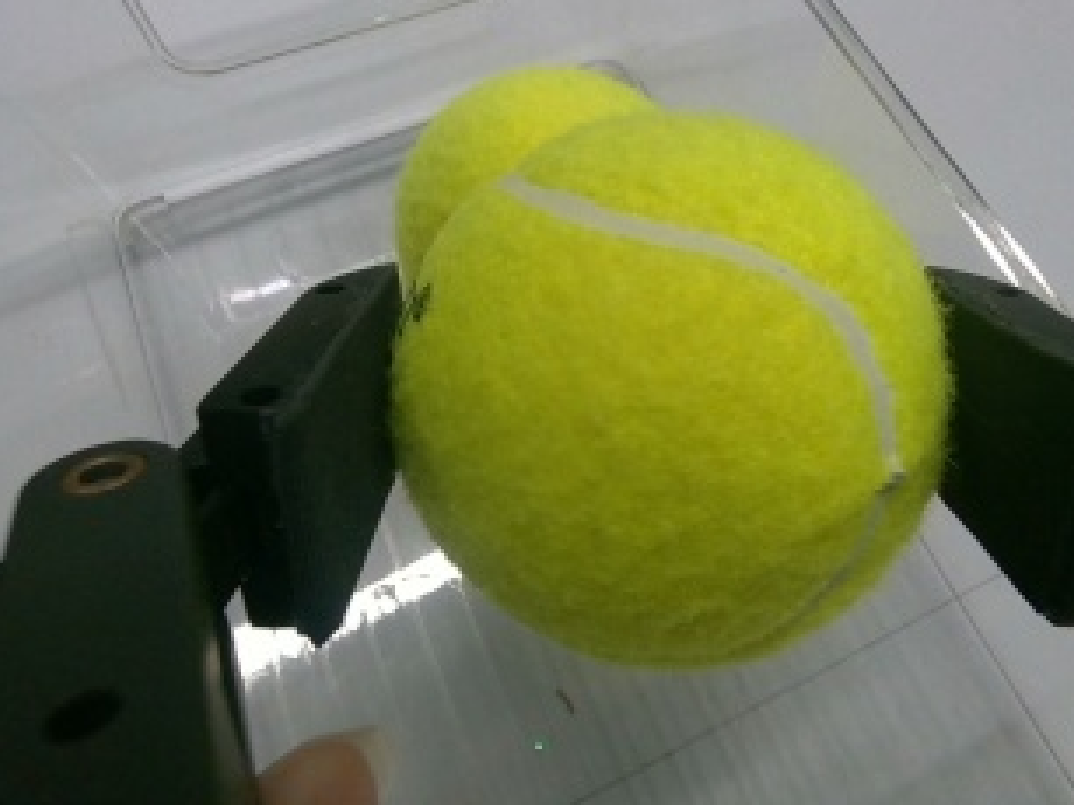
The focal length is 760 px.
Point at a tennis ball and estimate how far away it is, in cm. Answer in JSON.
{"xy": [673, 376], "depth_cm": 5.9}
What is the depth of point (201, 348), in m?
0.189
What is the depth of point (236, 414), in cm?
7.2
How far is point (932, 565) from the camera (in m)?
0.175
